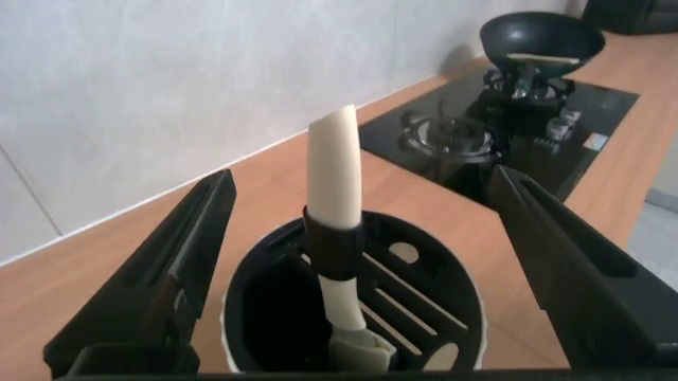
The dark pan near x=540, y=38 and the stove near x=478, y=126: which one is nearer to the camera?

stove

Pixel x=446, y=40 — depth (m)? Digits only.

0.935

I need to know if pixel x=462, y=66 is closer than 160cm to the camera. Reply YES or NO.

YES.

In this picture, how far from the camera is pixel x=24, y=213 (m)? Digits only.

0.464

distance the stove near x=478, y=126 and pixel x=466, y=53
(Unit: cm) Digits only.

50.1

